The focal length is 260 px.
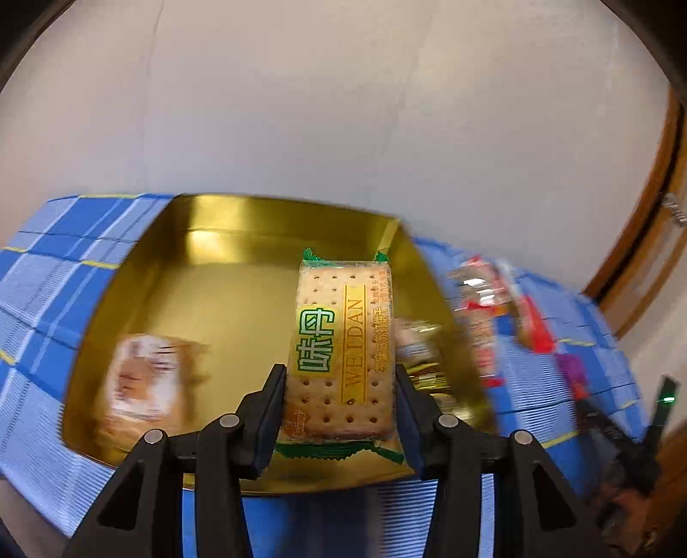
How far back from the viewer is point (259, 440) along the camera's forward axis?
7.1 centimetres

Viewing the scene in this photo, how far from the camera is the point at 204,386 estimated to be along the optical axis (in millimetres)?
169

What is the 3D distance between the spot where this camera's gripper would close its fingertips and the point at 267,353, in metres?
0.094

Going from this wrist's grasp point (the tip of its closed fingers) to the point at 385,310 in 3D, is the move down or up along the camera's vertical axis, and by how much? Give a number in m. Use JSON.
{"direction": "up", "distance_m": 0.029}

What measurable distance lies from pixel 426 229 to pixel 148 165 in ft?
1.653

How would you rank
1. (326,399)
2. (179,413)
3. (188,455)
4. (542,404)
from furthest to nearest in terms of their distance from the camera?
(542,404) > (179,413) > (326,399) > (188,455)

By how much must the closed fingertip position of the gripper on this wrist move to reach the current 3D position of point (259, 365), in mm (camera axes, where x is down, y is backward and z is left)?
(18, -65, 61)

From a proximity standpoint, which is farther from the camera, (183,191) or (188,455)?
(183,191)

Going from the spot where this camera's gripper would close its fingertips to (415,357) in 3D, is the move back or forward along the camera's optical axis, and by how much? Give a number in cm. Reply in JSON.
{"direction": "forward", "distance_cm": 6.0}

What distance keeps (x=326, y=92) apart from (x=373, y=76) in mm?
70

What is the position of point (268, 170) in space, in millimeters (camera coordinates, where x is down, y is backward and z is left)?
(-195, -360, 106)

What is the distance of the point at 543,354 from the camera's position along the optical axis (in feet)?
0.964

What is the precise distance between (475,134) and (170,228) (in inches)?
17.81

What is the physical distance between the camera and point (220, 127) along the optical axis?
302 millimetres

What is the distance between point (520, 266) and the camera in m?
0.511

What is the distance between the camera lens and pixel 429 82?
0.267 metres

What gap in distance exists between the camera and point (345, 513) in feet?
0.423

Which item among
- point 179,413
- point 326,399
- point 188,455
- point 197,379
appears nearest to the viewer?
point 188,455

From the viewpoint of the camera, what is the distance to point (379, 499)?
5.50 inches

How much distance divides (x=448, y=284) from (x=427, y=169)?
191 mm

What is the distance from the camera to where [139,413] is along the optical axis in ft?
0.374

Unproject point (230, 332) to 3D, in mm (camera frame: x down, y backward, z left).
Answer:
(29, -209, 90)

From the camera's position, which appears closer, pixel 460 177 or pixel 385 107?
pixel 385 107

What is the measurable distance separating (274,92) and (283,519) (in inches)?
17.83

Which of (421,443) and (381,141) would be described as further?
(381,141)

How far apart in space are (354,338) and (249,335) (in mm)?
129

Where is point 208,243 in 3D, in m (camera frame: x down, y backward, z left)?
(-0.064, -0.280, 0.152)
